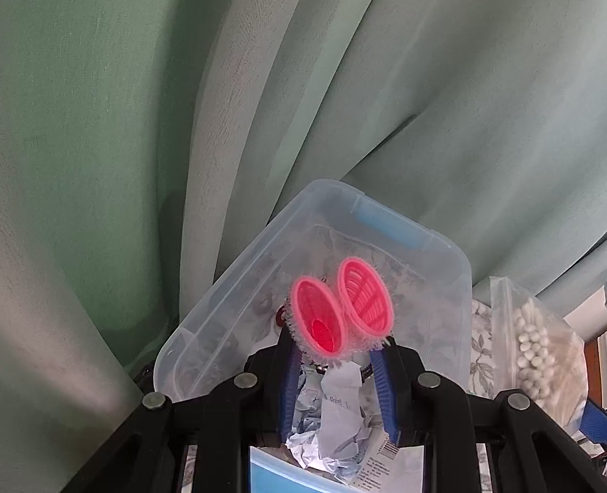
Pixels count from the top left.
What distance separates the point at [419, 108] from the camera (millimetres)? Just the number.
344
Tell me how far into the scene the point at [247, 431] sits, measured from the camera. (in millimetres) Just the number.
68
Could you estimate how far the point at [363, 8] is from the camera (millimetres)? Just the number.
235
